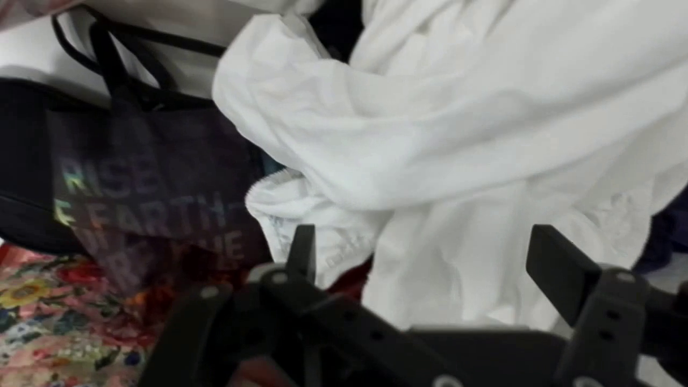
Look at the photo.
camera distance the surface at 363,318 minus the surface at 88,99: -27.7 centimeters
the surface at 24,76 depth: 36.1 centimeters
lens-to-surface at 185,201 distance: 31.9 centimeters
